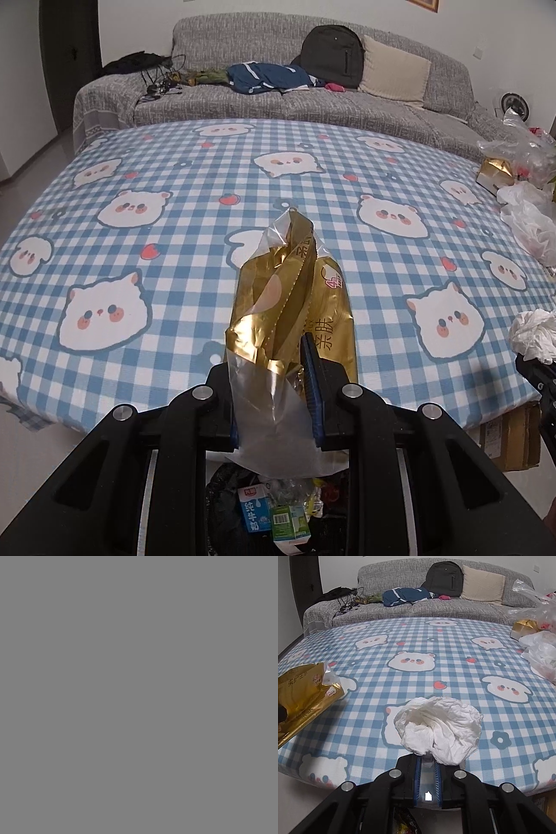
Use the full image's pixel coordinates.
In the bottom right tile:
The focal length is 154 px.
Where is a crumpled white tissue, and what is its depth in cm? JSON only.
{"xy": [440, 726], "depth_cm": 10.3}
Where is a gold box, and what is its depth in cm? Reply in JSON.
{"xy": [524, 627], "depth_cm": 38.3}
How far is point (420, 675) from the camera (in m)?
0.285
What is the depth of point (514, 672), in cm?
30.1
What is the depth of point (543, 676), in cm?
30.1
